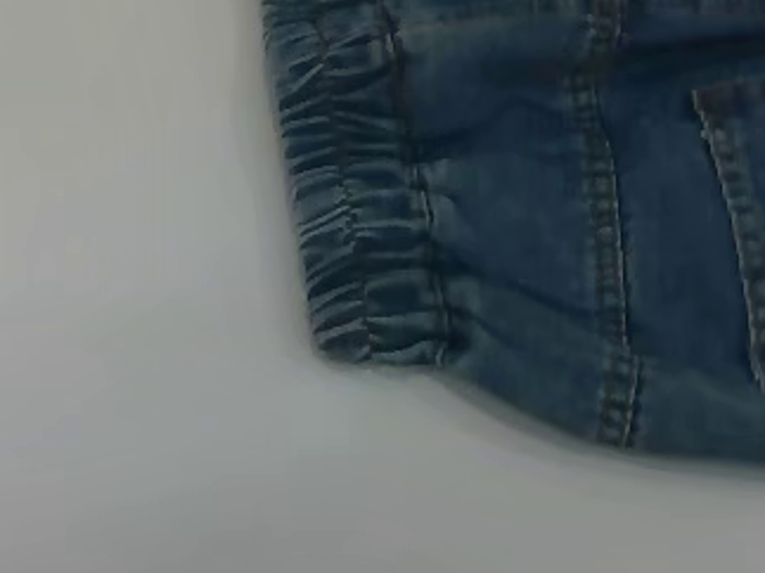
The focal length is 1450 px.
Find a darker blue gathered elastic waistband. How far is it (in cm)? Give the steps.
Position in the image: (332, 50)
Opposite edges: (277, 104), (399, 84)
Apparent size = √((399 − 277)² + (104 − 84)²) = 124 px
Real size ≈ 4.1 cm
Distance from the camera = focal length × real size / apparent size = 1450 × 4.1 / 124 = 47.9 cm
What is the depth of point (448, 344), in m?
0.453
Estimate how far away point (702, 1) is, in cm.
48.9
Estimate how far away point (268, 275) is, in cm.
47.9
